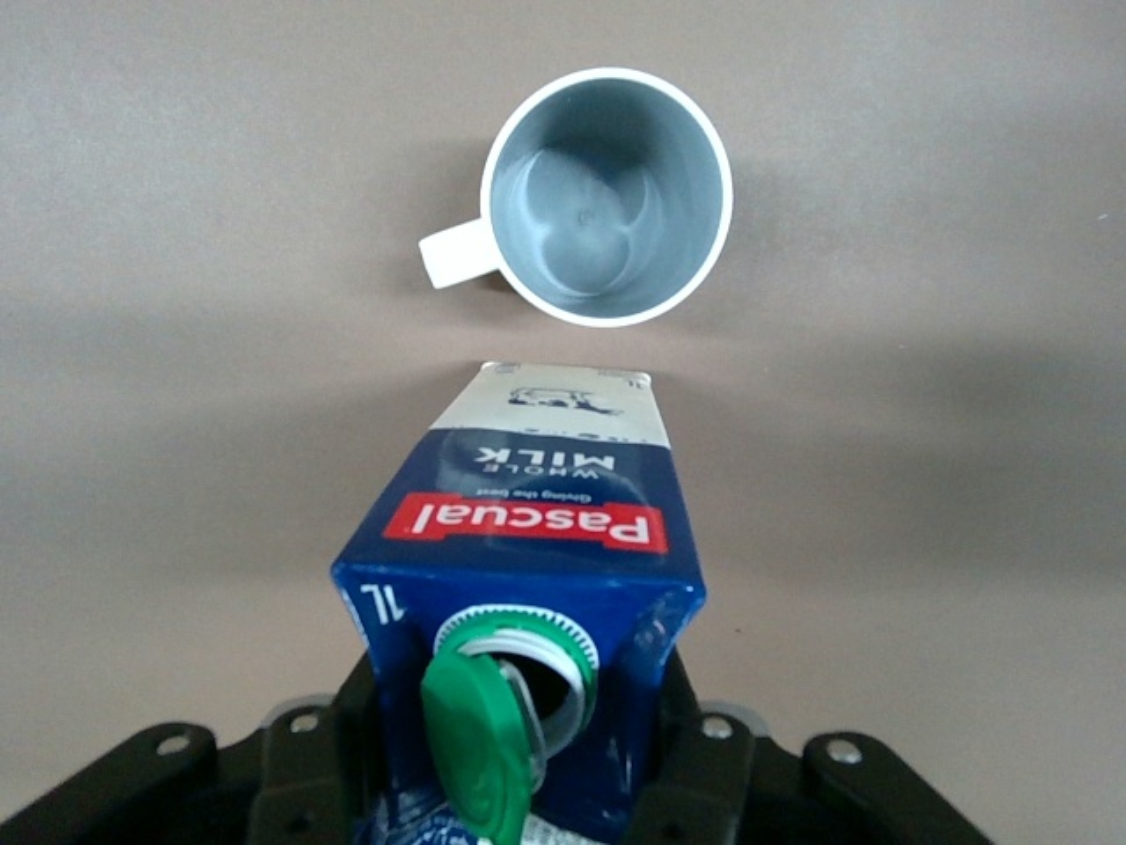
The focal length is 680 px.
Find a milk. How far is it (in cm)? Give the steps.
Position in the image: (528, 529)
Endpoints: (349, 606), (703, 600)
Size in pixels = √((703 - 349)² + (606 - 600)²) = 354 px
True size ≈ 6.5 cm
Distance from the camera = focal length · true size / size in pixels = 680 · 6.5 / 354 = 12.5 cm
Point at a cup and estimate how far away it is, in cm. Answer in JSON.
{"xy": [607, 194], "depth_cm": 31.1}
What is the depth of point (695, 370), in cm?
33.4
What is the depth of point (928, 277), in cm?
32.9
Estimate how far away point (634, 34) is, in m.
0.297
